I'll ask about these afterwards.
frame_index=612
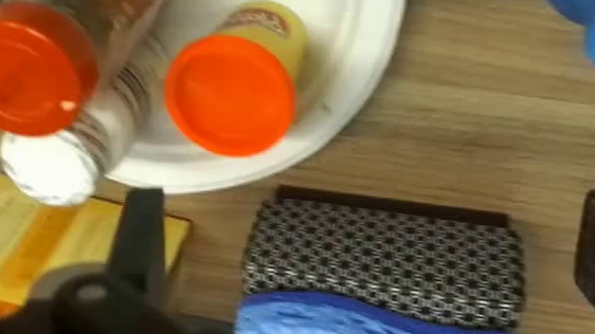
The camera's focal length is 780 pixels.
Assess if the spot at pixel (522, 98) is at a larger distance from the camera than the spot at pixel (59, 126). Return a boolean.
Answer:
true
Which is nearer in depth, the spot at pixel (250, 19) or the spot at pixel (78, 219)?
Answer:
spot at pixel (250, 19)
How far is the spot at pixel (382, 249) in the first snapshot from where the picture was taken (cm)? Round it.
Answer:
34
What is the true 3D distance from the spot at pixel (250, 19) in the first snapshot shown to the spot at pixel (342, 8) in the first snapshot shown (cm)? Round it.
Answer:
4
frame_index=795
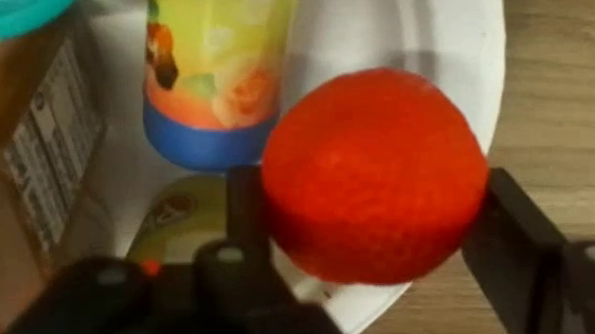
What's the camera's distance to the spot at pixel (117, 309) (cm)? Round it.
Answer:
11
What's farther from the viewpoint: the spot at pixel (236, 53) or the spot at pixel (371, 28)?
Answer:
spot at pixel (371, 28)
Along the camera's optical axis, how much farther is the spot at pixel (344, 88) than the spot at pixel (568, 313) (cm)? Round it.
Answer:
4
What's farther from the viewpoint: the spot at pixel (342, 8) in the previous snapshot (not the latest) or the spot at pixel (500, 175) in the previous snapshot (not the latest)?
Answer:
spot at pixel (500, 175) in the previous snapshot (not the latest)
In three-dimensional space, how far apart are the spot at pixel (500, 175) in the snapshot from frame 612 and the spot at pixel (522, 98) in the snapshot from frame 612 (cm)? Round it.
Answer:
4
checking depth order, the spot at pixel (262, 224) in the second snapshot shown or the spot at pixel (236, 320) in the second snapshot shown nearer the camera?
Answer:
spot at pixel (236, 320) in the second snapshot shown
